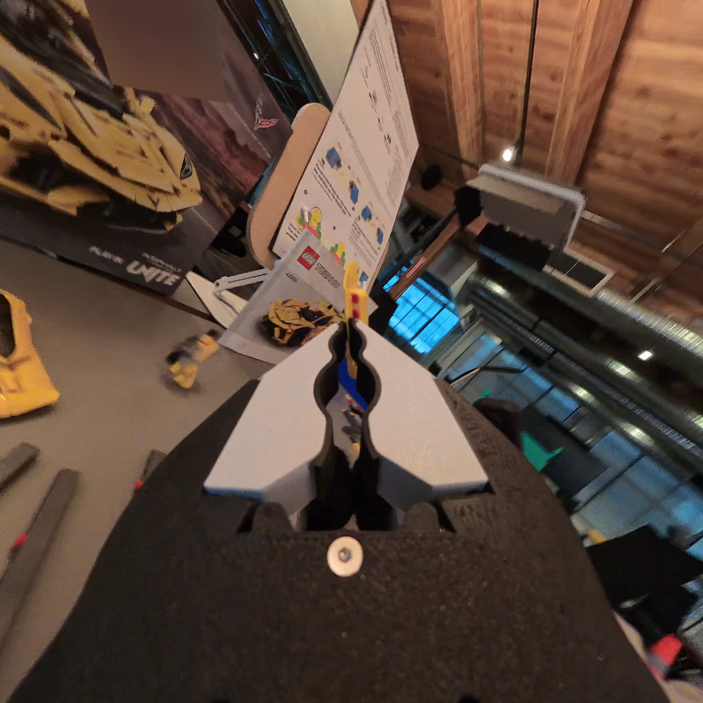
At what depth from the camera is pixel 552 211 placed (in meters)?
0.656

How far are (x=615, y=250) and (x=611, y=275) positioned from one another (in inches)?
31.15

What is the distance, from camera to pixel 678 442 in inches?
162.37

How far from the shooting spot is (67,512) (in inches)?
5.49

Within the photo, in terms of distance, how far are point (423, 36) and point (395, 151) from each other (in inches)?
157.13

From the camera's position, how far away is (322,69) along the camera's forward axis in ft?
10.604

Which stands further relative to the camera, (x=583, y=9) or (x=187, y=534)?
(x=583, y=9)

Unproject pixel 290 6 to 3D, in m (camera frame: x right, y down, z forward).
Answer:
(-0.569, -3.238, 2.770)

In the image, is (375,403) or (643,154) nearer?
(375,403)

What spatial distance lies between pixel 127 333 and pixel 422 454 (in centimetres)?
30.4

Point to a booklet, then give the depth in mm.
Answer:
(289, 304), 425 mm

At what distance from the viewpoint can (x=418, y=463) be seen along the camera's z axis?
0.069 metres

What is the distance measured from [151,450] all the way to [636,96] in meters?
3.690

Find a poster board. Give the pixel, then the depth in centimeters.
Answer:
[361, 171], 51.6 centimeters

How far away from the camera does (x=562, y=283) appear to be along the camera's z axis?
3.306 meters

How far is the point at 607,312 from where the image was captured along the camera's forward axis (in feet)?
10.358

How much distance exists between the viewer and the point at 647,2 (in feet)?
6.117

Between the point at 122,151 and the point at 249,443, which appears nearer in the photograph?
the point at 249,443

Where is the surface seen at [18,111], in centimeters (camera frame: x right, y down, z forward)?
(-23.8, -17.2, 21.1)
